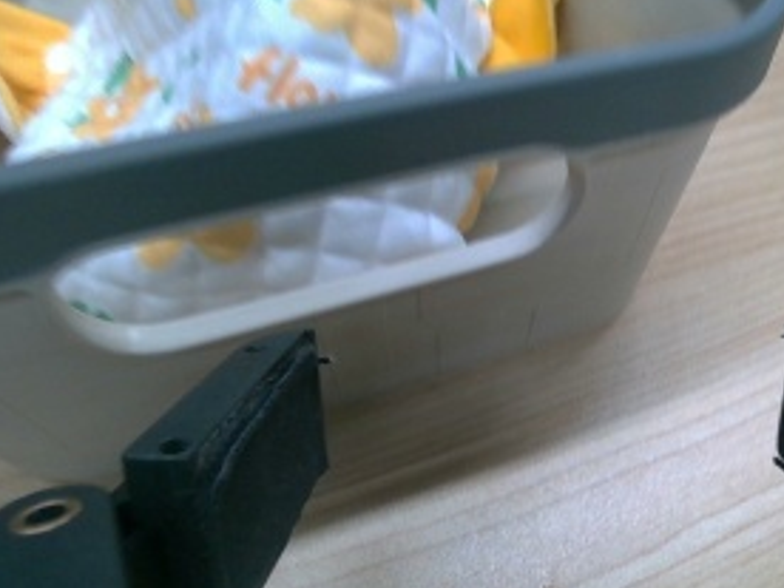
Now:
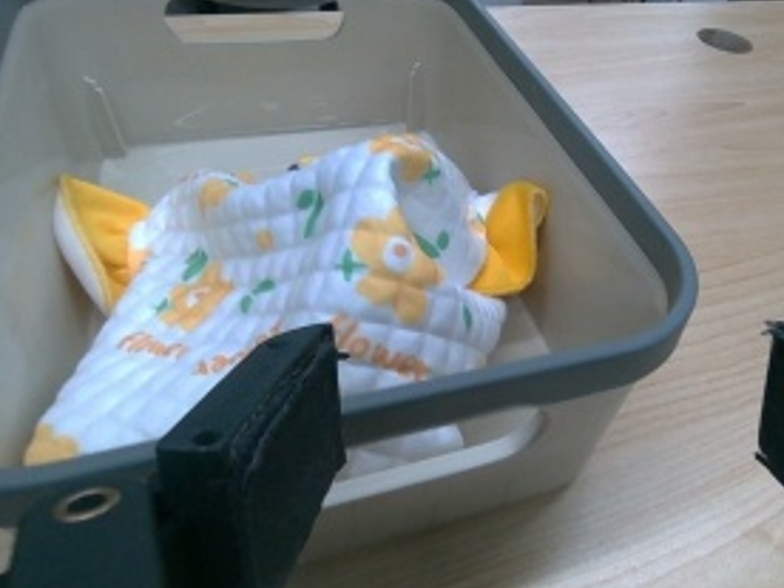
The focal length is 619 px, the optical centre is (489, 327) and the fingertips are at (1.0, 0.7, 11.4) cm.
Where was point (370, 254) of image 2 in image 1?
out of view
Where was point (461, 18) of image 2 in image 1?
out of view
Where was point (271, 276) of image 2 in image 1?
[196, 49]
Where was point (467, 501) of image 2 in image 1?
[480, 338]
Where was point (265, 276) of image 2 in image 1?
[190, 52]
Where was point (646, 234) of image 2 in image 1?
out of view
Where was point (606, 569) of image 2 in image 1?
[666, 418]
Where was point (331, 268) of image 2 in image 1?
out of view
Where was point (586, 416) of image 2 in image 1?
[637, 190]
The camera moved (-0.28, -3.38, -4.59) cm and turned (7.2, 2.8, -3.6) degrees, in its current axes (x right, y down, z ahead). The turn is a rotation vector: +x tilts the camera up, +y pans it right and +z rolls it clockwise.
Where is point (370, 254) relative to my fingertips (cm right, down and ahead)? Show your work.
Match in image 1: out of view, so can't triangulate
Estimated depth ≈ 15.7 cm
Right of the camera = (x - centre x) × depth / focal length = (370 - 489) × 15.7 / 619 = -3.0 cm
Down from the camera = (y - centre y) × depth / focal length = (254 - 327) × 15.7 / 619 = -1.9 cm
From the fingertips = (right, down, depth) - fingertips = (-3.0, -1.9, 15.7) - (1.0, 0.7, 11.4) = (-4.0, -2.6, 4.3) cm
Would closing now pinch that exact spot? no
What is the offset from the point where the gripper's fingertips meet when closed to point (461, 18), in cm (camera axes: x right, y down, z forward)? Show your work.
Match in image 1: out of view, so can't triangulate
Estimated depth ≈ 29.5 cm
Right of the camera = (x - centre x) × depth / focal length = (461 - 489) × 29.5 / 619 = -1.3 cm
Down from the camera = (y - centre y) × depth / focal length = (18 - 327) × 29.5 / 619 = -14.7 cm
From the fingertips = (right, down, depth) - fingertips = (-1.3, -14.7, 29.5) - (1.0, 0.7, 11.4) = (-2.3, -15.4, 18.1) cm
Would closing now pinch that exact spot? no
